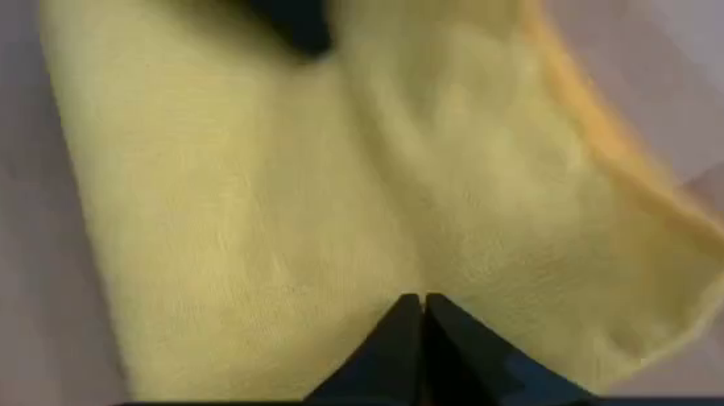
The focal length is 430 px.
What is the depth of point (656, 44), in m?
0.13
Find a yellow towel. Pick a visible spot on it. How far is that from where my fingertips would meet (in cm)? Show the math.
Where the fingertips would meet: at (425, 312), depth ≈ 10.9 cm
Yellow towel: at (420, 164), depth ≈ 12.0 cm
Forward = object depth - fingertip depth = 12.0 - 10.9 = 1.1 cm
Right of the fingertips ≈ 0.0 cm
Down from the fingertips ≈ -4.0 cm
Distance = √(forward² + right² + down²) = √(1.1² + 0.0² + (-4.0)²) = 4.1 cm
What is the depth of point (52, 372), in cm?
12.4
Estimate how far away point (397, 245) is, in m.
0.12
